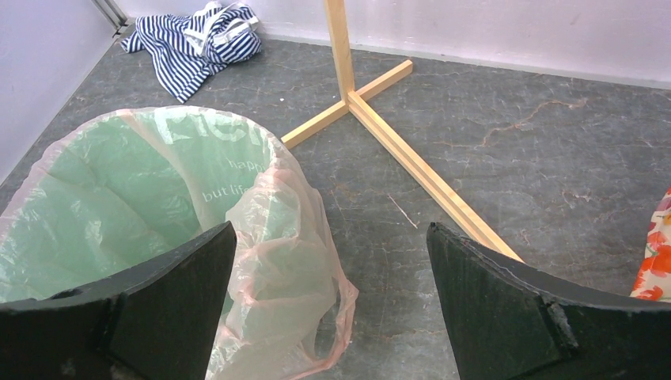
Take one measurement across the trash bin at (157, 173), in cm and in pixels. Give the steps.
Real span ~ 33.3 cm
Edges: (29, 175), (356, 295)
Apparent span = sqrt((356 - 29)**2 + (295 - 175)**2) = 348 px
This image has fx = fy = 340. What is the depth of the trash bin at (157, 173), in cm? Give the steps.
Distance from the camera = focal length * real span / apparent span = 340 * 33.3 / 348 = 32.5 cm
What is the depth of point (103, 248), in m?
0.32
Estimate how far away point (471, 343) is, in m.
0.10
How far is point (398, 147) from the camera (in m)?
0.52
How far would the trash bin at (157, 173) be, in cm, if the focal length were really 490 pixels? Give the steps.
Distance from the camera = focal length * real span / apparent span = 490 * 33.3 / 348 = 46.9 cm
